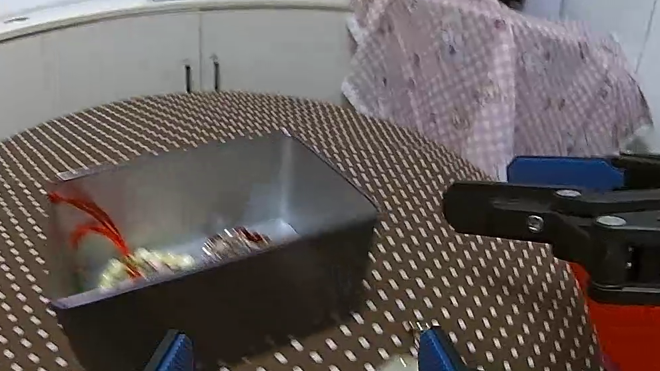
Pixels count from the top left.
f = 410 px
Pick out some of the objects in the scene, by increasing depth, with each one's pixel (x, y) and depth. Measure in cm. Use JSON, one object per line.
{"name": "white cabinet", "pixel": [88, 65], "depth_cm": 78.7}
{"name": "white cabinet", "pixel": [306, 53], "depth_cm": 99.8}

